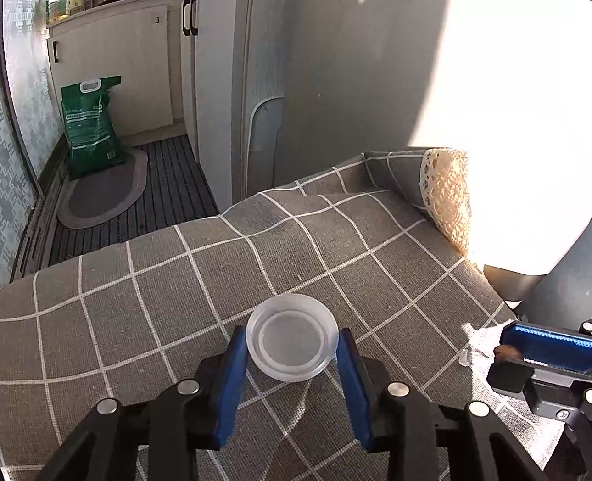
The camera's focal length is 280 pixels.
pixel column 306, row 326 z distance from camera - 12 centimeters
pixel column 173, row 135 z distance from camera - 121 centimeters
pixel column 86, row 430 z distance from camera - 5 centimeters
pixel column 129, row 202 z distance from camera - 85 centimeters
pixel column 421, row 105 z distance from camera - 19 centimeters
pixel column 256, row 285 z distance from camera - 14 centimeters
